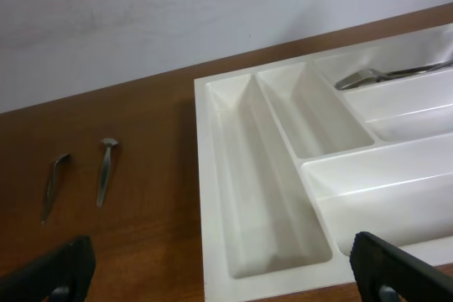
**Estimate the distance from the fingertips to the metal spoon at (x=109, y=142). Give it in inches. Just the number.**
14.3

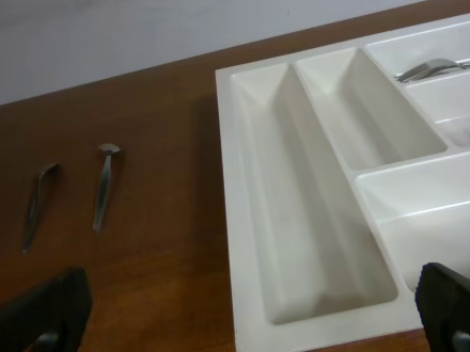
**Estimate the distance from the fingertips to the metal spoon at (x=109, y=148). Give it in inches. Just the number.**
15.0

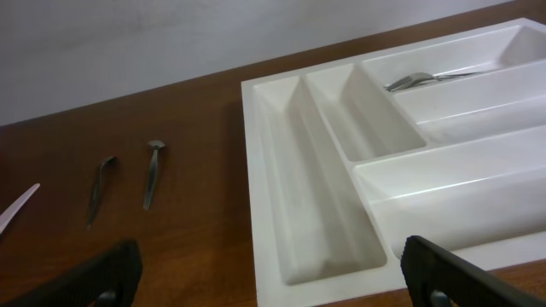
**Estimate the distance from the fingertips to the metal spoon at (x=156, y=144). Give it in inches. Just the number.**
14.9

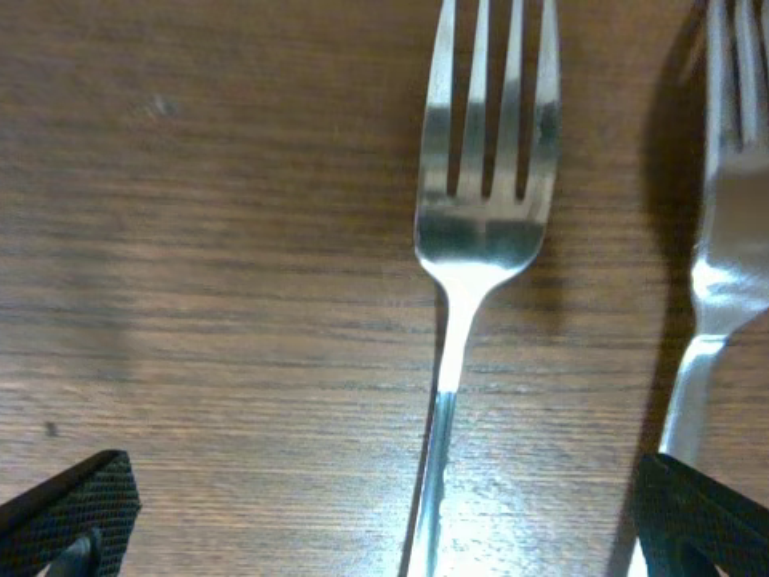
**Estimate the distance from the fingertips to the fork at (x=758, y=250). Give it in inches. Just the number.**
3.3

